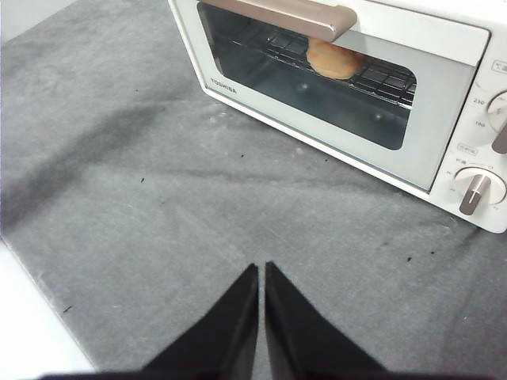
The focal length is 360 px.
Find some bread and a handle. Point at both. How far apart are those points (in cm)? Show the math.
Bread: at (338, 65), depth ≈ 31.0 cm
Handle: at (312, 19), depth ≈ 22.9 cm
Difference in the image plane ≈ 3.5 cm
Depth difference = 31.0 - 22.9 = 8.1 cm
Total distance = √(difference in the image plane² + depth difference²) = √(3.5² + 8.1²) = 8.8 cm
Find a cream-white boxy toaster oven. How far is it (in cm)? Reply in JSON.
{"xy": [410, 110], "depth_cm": 27.2}
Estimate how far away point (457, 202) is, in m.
0.30
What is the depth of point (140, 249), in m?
0.38
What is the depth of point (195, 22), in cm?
38.4
